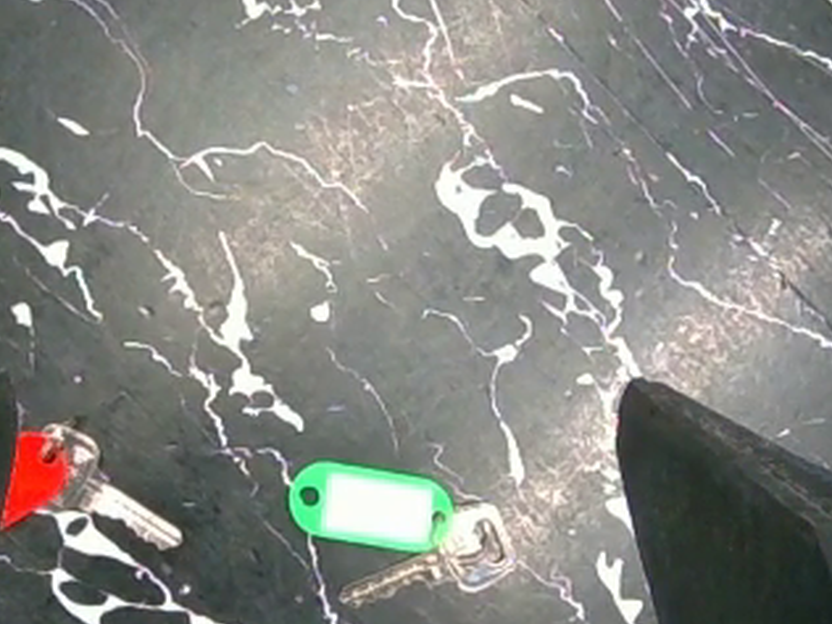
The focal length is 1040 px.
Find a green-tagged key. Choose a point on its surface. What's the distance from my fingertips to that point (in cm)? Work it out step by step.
Where the fingertips would meet: at (315, 403), depth ≈ 14.9 cm
Green-tagged key: at (338, 504), depth ≈ 30.7 cm
Forward = object depth − fingertip depth = 30.7 − 14.9 = 15.8 cm
Right of the fingertips ≈ 0.5 cm
Down from the fingertips ≈ 4.9 cm
Straight-line distance = √(forward² + right² + down²) = √(15.8² + 0.5² + 4.9²) = 16.5 cm
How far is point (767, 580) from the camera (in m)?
0.100
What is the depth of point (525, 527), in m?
0.312
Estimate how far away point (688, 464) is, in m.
0.123
